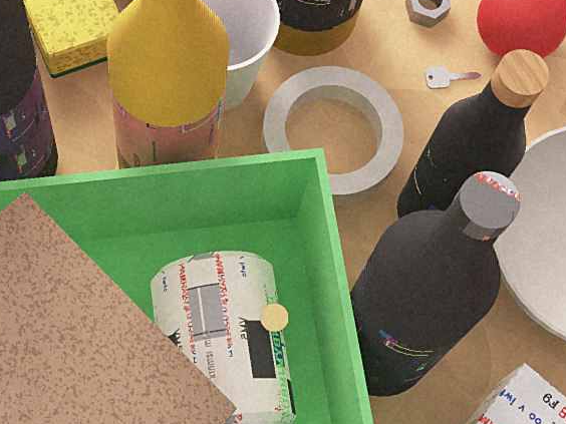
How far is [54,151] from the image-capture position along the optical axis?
82.9 centimetres

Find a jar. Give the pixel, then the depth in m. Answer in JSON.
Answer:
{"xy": [231, 347], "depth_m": 0.723}

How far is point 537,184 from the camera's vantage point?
86.2 cm

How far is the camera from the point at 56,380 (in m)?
0.623

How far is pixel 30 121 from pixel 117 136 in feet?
0.220

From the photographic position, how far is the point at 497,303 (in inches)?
33.35

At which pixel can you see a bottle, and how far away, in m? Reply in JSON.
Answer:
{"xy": [431, 283], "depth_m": 0.612}

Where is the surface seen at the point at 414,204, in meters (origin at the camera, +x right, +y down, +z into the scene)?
(0.097, -0.005, 0.818)

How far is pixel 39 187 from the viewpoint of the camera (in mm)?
719

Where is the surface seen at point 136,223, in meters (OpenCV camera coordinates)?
(-0.106, 0.008, 0.809)

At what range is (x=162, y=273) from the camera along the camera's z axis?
75.5 centimetres

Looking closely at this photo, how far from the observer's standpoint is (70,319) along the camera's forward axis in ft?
2.127

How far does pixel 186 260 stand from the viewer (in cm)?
74.8

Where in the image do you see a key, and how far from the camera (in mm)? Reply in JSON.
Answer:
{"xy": [445, 77], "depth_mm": 908}
